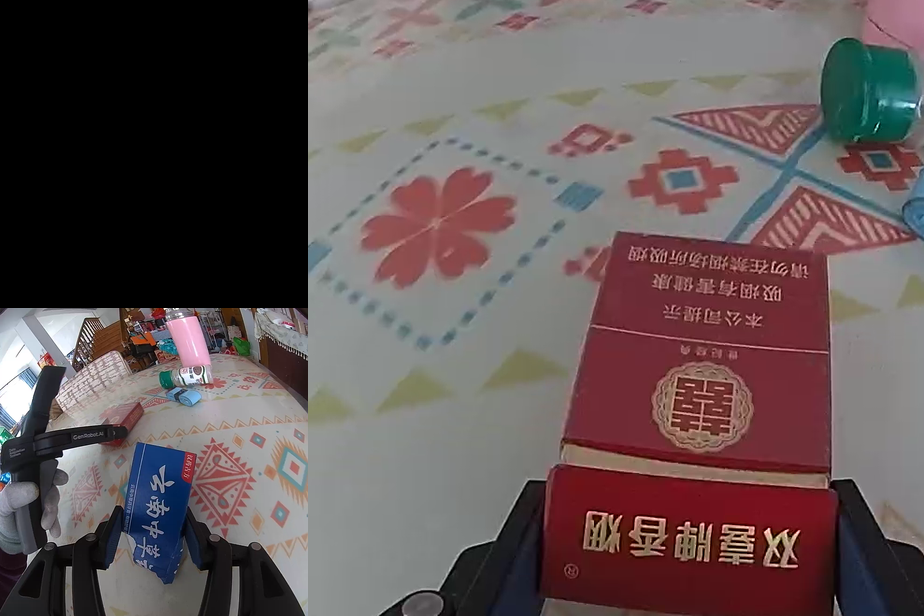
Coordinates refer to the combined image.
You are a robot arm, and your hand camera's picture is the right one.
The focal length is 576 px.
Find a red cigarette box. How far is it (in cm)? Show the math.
Position in the image: (696, 415)
Edge pixels: (569, 415), (829, 439)
Size in pixels = sqrt((829 - 569)^2 + (439 - 415)^2) = 261 px
Actual size: about 5.2 cm
Depth = focal length * actual size / size in pixels = 576 * 5.2 / 261 = 11.5 cm
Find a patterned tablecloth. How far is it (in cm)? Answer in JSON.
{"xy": [322, 471], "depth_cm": 12.9}
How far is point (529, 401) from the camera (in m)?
0.14
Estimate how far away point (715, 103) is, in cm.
21.8
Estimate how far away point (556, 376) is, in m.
0.15
